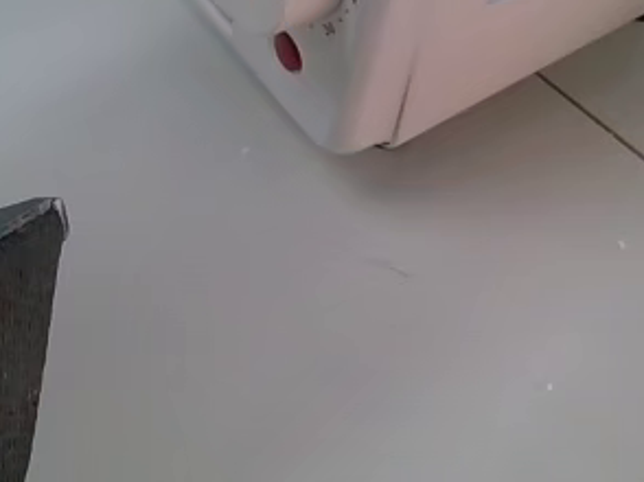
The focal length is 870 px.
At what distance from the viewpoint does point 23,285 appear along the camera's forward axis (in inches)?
3.41

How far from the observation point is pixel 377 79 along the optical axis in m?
0.227

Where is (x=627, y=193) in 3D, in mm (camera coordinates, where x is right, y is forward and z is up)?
(96, 283, 15)

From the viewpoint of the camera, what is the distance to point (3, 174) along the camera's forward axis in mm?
264

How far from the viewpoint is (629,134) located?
298 millimetres

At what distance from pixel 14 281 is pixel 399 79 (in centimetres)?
16.4

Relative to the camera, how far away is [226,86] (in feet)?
0.956

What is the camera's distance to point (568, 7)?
0.253m

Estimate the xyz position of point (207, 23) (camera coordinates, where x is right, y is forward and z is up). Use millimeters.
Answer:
(-42, 307, 79)

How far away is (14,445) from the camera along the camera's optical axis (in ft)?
0.267

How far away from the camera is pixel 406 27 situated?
216mm

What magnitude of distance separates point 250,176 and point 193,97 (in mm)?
38

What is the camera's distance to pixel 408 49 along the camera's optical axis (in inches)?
8.83

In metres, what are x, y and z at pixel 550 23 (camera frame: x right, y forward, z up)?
(0.066, 0.254, 0.063)
